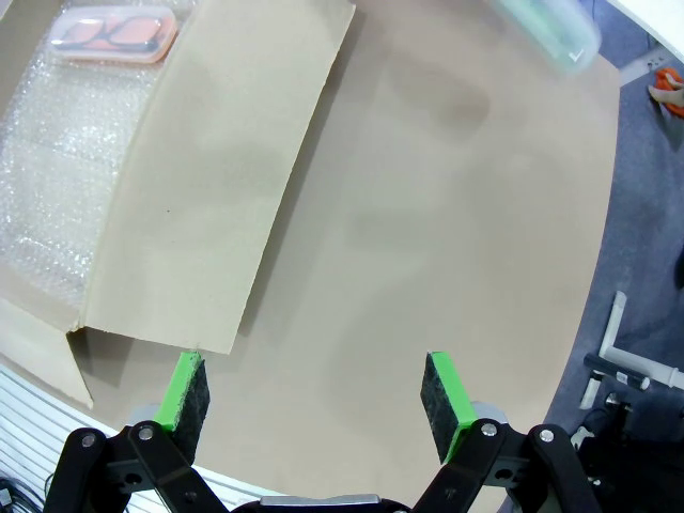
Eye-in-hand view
Between pixel (216, 477) and pixel (274, 41), the one more in the foreground is pixel (274, 41).
The distance from the camera to pixel (92, 441) is 3.2 inches.
From the viewpoint of this photo, pixel (159, 113) is 9.6 inches away.
The distance separating pixel (92, 441) and pixel (70, 122) is roughly 15.2 inches.
Relative to the camera, pixel (283, 383) sits at a depth of 13.6 inches.
